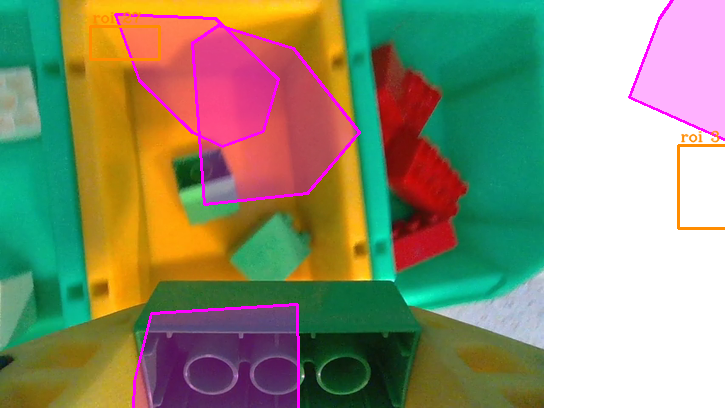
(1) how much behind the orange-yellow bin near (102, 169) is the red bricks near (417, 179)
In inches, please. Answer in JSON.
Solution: {"estimate_in": 2.4}
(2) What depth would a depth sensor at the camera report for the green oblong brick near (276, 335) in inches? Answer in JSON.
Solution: {"estimate_in": 3.1}
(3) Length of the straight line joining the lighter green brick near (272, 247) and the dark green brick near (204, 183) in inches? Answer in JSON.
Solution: {"estimate_in": 2.1}
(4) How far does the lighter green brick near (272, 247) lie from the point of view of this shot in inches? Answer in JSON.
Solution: {"estimate_in": 7.5}
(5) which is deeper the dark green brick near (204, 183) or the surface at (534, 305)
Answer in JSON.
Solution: {"estimate": "surface at (534, 305)"}
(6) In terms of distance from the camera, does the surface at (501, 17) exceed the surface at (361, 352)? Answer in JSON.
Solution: {"estimate": true}
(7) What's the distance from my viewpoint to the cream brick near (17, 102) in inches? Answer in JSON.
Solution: {"estimate_in": 6.6}
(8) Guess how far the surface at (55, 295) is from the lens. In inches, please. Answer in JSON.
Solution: {"estimate_in": 7.7}
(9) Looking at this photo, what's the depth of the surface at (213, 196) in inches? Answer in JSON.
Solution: {"estimate_in": 7.4}
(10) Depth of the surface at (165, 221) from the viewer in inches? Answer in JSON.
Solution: {"estimate_in": 8.1}
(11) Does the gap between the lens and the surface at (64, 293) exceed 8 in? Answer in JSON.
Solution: {"estimate": false}
